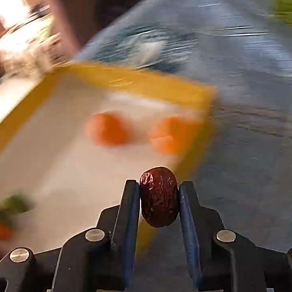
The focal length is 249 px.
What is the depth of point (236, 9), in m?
0.356
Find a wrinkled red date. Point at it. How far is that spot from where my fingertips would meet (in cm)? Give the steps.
Where the fingertips would meet: pixel (158, 192), depth ≈ 12.9 cm
Wrinkled red date: pixel (159, 195), depth ≈ 11.0 cm
Ahead = object depth - fingertip depth = 11.0 - 12.9 = -1.9 cm
Right of the fingertips ≈ 0.0 cm
Down from the fingertips ≈ -0.4 cm
Total distance = √(ahead² + right² + down²) = √((-1.9)² + 0.0² + (-0.4)²) = 1.9 cm
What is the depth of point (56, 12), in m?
1.144
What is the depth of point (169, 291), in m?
0.143
